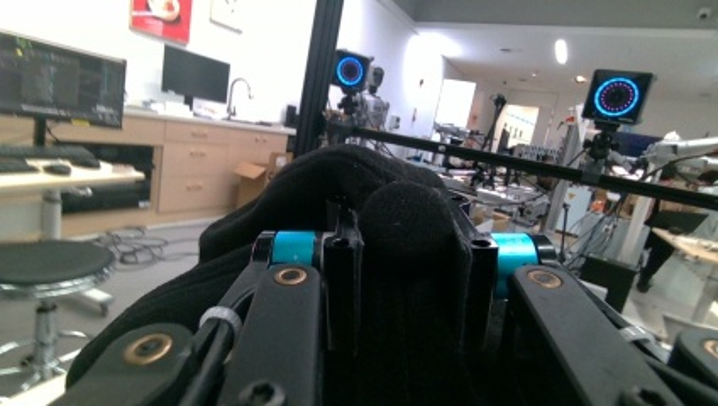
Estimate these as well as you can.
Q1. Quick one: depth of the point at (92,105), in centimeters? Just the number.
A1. 164.3

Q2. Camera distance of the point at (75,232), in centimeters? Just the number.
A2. 237.4

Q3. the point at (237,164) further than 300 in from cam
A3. no

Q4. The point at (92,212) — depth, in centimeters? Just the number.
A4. 245.3

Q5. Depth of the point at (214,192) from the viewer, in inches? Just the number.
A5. 123.8

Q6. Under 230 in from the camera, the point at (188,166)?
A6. yes

